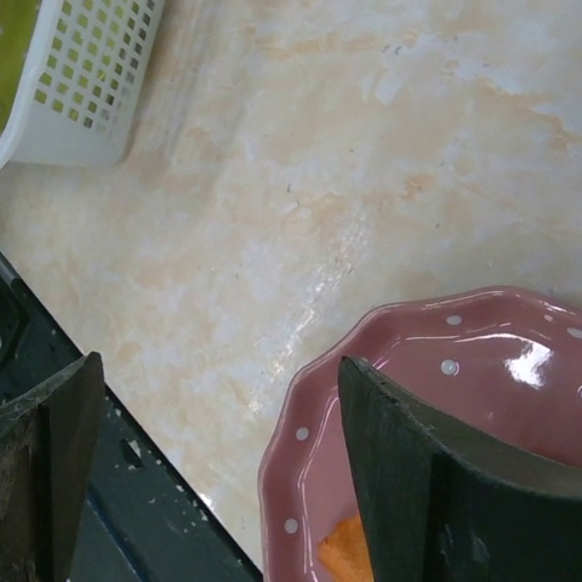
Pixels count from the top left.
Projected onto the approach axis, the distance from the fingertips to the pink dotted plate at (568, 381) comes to 2.0 centimeters.
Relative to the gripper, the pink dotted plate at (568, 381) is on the right.
